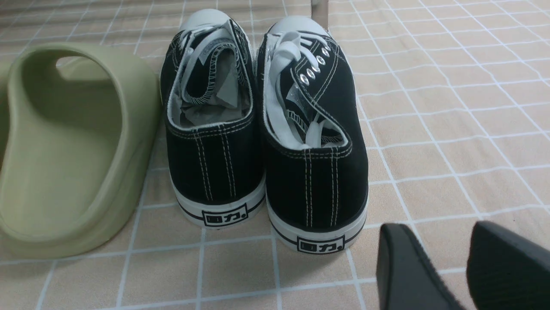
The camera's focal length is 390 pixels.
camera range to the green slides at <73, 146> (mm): 322
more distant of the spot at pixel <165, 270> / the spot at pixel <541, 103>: spot at pixel <541, 103>
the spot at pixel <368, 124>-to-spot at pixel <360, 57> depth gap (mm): 91
